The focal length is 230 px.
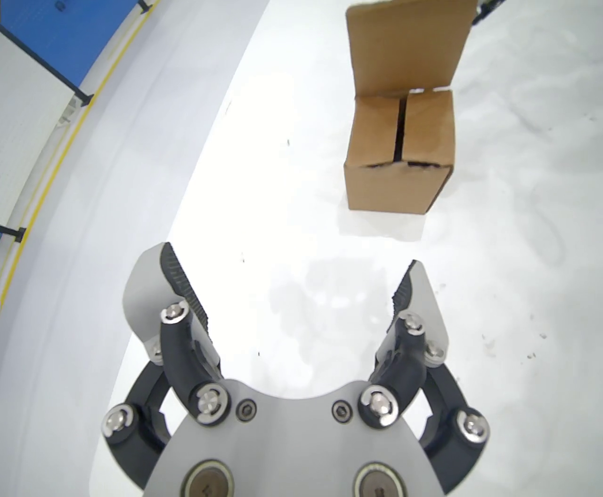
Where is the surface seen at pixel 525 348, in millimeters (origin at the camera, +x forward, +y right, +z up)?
(180, 202, -81)

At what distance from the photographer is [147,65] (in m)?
1.846

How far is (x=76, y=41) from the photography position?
1.812m

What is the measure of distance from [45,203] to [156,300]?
264.4 cm

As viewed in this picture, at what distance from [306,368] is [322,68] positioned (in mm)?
419

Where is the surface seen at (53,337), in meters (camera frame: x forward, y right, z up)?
(1.309, -1.514, -0.523)

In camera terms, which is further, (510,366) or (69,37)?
(69,37)

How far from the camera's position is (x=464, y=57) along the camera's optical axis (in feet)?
0.900

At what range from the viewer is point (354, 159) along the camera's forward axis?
18.5 cm

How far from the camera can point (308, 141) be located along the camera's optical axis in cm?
30.7

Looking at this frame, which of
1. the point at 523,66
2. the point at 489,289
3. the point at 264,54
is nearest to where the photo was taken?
the point at 489,289

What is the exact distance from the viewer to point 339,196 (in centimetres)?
27.1

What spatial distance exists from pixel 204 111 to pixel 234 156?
4.757 feet

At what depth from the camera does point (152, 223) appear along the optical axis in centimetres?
130.8

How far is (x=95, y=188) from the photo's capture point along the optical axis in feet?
5.140

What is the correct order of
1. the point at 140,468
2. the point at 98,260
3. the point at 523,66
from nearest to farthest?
the point at 140,468, the point at 523,66, the point at 98,260

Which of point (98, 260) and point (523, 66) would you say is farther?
point (98, 260)

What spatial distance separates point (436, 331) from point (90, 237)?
1960 mm

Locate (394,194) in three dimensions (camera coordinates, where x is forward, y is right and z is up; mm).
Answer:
(211, 95, 57)

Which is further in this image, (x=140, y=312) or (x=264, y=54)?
(x=264, y=54)

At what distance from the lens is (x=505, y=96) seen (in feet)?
0.805

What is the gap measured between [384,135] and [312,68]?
0.850ft

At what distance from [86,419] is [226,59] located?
240.5 cm
